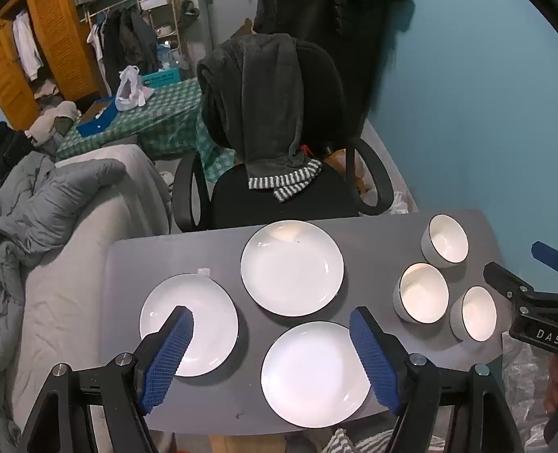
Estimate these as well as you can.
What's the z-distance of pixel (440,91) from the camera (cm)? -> 58.0
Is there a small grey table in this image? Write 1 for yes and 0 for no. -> 1
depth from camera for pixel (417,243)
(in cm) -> 47.2
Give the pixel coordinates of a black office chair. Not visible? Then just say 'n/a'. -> (325,99)
